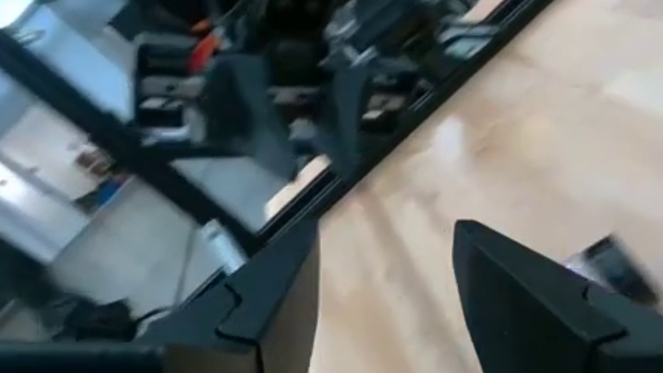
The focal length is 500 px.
The estimated depth of point column 279, row 347 from the camera is 68 millimetres.
In this image, the depth of point column 656, row 82 is roughly 412 millimetres.
Looking through the camera, point column 97, row 315 is about 727 millimetres away.
